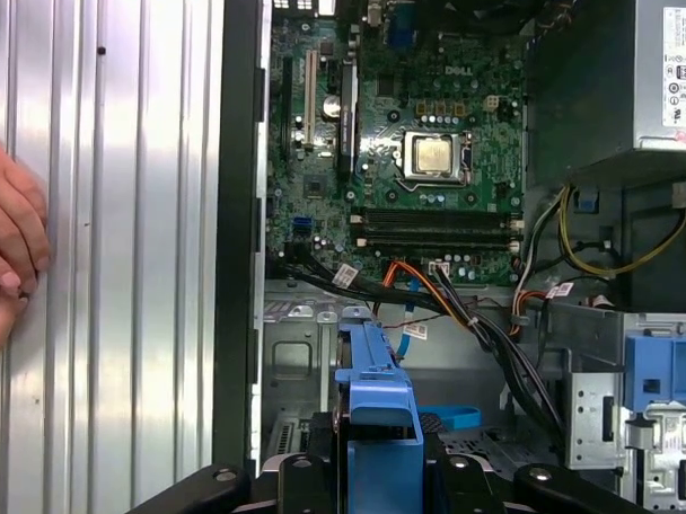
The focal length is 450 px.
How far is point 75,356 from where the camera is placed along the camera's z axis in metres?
0.419

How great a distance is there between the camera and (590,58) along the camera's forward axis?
0.336 meters

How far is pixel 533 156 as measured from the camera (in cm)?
42.9

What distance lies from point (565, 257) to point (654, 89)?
0.518 feet

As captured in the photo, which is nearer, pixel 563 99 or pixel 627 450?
pixel 627 450

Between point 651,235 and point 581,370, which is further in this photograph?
point 651,235

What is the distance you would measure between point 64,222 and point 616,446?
1.592ft

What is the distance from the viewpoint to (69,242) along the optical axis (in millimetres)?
422

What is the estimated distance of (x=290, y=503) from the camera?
0.089 m

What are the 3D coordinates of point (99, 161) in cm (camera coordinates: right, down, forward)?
(-23.2, -9.1, 42.6)

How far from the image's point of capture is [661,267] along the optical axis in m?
0.379

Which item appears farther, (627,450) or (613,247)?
(613,247)

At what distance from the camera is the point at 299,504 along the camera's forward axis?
0.292 feet

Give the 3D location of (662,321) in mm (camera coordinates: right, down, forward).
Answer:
(201, 41, 277)

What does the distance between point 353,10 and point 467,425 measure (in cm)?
35.7

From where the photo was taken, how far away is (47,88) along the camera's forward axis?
0.424 m

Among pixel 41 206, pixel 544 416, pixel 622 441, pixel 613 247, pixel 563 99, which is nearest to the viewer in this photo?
pixel 622 441

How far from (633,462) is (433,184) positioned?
0.264 meters

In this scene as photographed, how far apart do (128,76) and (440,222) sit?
33.0 centimetres

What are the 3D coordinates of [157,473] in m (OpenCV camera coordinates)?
(-0.177, 0.207, 0.421)

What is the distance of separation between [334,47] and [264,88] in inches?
7.30

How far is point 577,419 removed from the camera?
27.6cm

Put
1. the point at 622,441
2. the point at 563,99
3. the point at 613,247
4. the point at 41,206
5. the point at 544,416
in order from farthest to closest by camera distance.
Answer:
the point at 613,247 > the point at 41,206 > the point at 563,99 > the point at 544,416 > the point at 622,441
